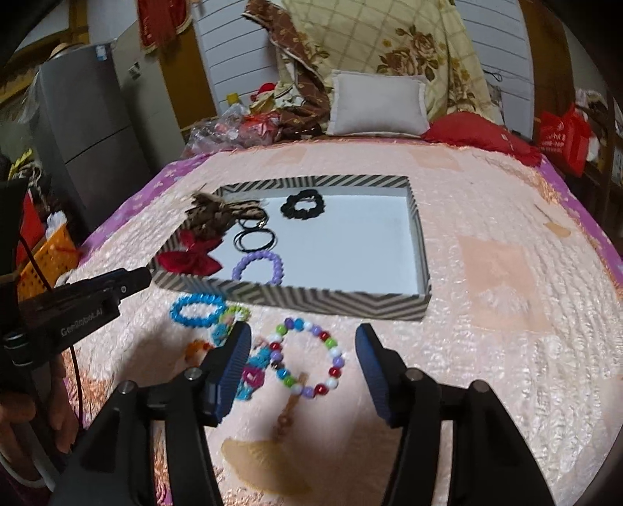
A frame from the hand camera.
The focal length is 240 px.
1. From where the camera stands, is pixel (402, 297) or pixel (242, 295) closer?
Pixel (402, 297)
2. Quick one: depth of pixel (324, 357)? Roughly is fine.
Approx. 19cm
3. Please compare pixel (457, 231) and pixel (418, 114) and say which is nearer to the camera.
Pixel (457, 231)
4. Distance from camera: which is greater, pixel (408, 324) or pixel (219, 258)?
Pixel (219, 258)
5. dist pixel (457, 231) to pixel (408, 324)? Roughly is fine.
Approx. 17cm
